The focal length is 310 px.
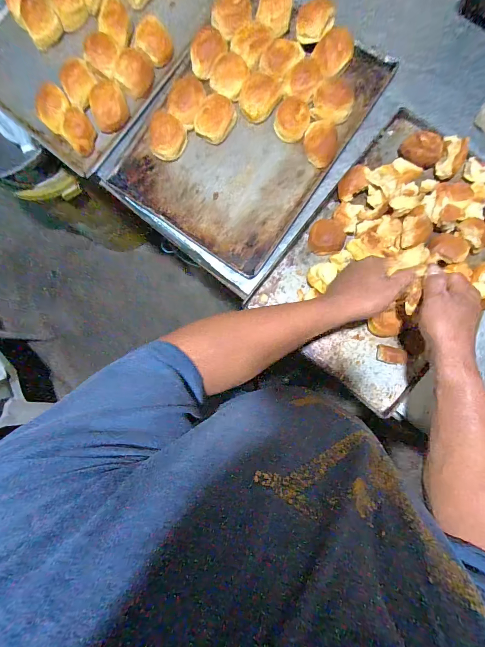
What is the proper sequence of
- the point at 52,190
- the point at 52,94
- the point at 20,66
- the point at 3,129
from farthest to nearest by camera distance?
the point at 52,190 > the point at 3,129 > the point at 20,66 > the point at 52,94

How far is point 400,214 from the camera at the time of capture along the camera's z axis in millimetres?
526

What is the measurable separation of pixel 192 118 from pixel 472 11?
50.4 centimetres

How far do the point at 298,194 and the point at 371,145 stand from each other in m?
0.147

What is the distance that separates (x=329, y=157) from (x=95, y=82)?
431 mm

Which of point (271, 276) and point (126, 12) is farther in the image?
point (126, 12)

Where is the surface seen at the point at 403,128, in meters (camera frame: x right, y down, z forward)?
(0.280, -0.328, 0.584)

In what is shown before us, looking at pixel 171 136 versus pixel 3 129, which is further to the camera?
pixel 3 129

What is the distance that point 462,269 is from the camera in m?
0.513

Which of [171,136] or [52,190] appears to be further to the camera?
[52,190]

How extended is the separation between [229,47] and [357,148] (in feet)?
0.917

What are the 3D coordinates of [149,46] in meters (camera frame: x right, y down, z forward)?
(-0.166, -0.481, 0.620)

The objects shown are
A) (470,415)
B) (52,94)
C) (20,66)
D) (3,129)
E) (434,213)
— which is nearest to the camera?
(470,415)

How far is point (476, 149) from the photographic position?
1.918 feet

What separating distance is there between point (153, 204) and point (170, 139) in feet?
0.376

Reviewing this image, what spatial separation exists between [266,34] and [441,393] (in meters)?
0.652

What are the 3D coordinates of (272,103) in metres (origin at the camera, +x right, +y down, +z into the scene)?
(0.052, -0.373, 0.592)

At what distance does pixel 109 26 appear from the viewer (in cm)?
61.0

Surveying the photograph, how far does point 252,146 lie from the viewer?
0.606 m

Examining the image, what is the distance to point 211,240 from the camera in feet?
1.897

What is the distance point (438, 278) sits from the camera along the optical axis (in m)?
0.414

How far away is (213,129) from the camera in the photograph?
22.95 inches

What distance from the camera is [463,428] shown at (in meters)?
0.328
